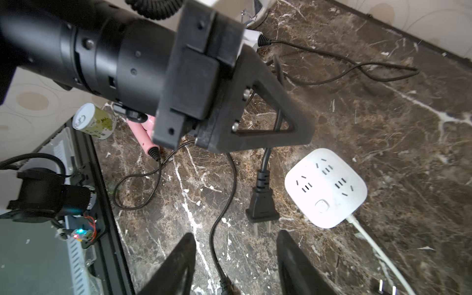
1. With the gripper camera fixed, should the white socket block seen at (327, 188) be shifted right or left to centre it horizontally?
left
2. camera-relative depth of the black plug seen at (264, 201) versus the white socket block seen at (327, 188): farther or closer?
closer
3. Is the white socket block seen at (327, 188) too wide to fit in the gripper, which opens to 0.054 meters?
yes
